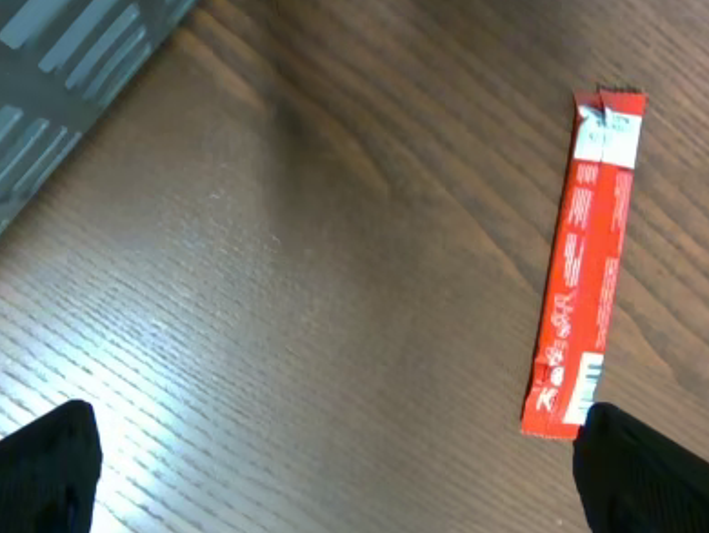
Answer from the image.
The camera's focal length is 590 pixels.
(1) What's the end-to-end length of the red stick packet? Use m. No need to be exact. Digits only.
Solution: 0.16
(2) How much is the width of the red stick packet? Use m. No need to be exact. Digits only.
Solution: 0.03
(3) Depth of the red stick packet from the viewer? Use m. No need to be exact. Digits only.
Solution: 0.26
